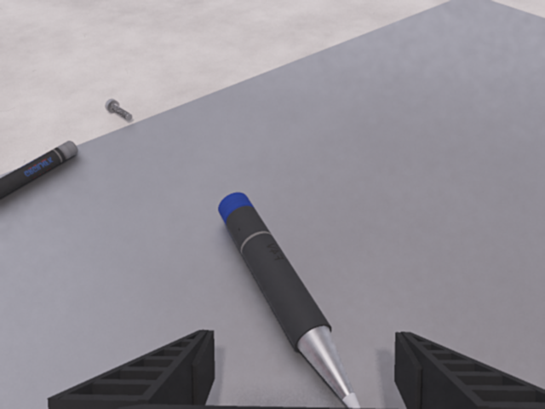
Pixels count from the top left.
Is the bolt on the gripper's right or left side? Left
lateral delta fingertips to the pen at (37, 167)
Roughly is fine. 6 inches left
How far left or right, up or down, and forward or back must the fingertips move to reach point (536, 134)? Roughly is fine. 6 inches right, 3 inches up, 6 inches forward
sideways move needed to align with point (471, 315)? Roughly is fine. 3 inches right
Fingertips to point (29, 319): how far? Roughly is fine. 5 inches
